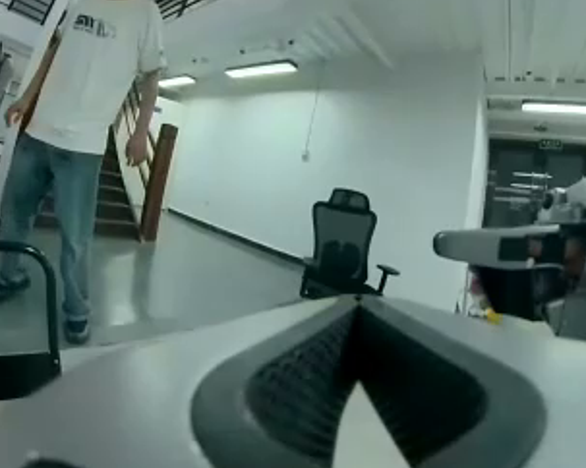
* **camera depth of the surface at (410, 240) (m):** 2.68
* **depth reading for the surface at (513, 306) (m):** 0.23
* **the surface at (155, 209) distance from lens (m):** 3.20
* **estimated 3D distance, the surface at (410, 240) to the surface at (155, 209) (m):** 2.68
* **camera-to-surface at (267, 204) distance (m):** 3.83
